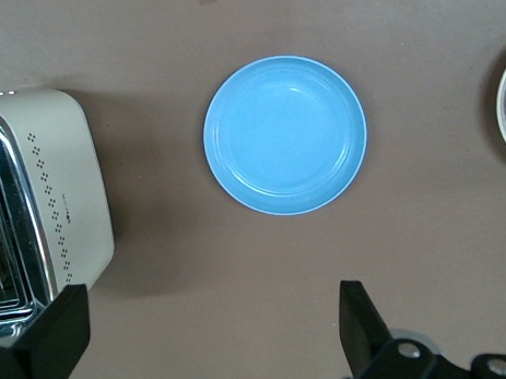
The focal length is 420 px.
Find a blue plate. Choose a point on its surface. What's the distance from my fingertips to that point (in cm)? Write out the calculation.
Where the fingertips would meet: pixel (217, 291), depth: about 16.4 cm
Blue plate: pixel (285, 127), depth: about 53.2 cm
Forward = object depth - fingertip depth = 53.2 - 16.4 = 36.8 cm
Right of the fingertips: about 6.3 cm
Down from the fingertips: about -6.7 cm
Straight-line distance = sqrt(forward^2 + right^2 + down^2) = sqrt(36.8^2 + 6.3^2 + (-6.7)^2) = 37.9 cm
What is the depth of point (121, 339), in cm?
59.5
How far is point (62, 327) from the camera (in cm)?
12.8
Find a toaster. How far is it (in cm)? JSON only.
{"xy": [8, 164], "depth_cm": 36.8}
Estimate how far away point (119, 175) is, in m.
0.555
